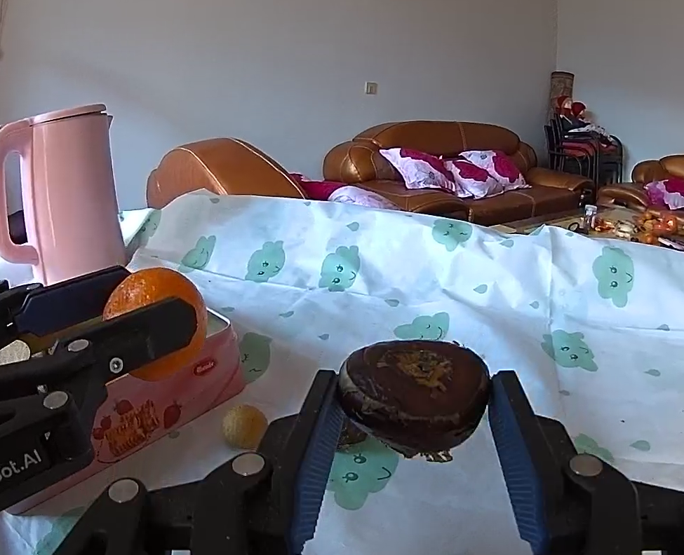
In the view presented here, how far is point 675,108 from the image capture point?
2.980 metres

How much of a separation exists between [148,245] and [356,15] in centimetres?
280.2

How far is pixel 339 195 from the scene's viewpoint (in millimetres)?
1614

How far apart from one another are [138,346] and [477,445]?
0.191 m

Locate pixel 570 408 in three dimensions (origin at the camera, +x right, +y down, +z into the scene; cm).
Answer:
(14.5, 8.7, 24.2)

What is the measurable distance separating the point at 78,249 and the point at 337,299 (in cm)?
33.0

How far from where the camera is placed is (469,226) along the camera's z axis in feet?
1.462

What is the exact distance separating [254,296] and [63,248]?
26.1cm

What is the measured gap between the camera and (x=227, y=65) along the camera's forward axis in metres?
2.340

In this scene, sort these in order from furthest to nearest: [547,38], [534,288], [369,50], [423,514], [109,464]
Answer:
[547,38] > [369,50] > [534,288] > [109,464] > [423,514]

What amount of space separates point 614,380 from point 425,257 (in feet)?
0.752

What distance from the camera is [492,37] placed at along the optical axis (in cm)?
338.3

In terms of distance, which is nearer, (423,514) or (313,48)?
(423,514)

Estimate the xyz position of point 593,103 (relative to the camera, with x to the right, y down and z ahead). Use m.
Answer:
(2.612, -1.882, 3.733)

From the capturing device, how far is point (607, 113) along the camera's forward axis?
142.67 inches

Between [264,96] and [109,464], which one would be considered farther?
[264,96]

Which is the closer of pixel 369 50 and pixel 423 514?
pixel 423 514

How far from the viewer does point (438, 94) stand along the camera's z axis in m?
3.258

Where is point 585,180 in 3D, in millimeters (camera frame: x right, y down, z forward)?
(2066, -846, 3206)

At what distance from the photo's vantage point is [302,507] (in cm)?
7.4

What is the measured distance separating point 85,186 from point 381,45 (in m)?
2.938

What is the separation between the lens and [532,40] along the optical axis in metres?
3.675

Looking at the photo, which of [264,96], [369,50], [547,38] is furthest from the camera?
[547,38]
